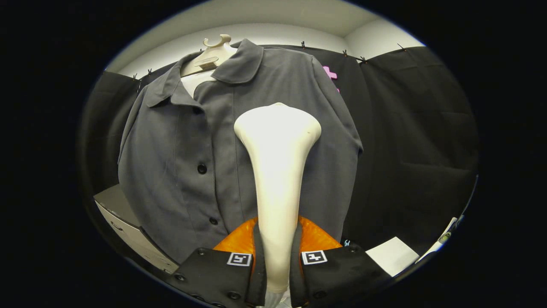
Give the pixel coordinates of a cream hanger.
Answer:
(211, 56)

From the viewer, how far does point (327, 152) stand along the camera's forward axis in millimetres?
181

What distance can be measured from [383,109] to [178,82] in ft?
3.722

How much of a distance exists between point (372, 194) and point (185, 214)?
1.163 meters

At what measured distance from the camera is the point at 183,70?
6.93 inches

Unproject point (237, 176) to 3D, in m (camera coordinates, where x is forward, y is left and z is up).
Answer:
(0.184, 0.053, -0.026)

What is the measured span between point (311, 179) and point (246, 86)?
0.181 meters

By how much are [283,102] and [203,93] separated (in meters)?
0.122

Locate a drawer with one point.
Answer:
[122, 225]

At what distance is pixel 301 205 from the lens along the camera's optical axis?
0.617 ft

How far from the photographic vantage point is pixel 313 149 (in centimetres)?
18.8

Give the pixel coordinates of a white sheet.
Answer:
(390, 254)

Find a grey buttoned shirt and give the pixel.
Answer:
[183,141]

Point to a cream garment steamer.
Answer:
[277,154]

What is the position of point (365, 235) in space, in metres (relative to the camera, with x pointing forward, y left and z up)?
(0.890, -0.802, -0.792)

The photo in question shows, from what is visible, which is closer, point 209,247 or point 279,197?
point 279,197

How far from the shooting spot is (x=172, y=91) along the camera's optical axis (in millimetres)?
153

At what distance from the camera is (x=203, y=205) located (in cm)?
18.1

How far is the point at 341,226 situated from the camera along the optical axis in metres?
0.177

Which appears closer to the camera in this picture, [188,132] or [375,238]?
[188,132]

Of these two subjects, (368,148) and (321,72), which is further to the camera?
(368,148)

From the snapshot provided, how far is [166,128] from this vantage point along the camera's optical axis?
170 mm
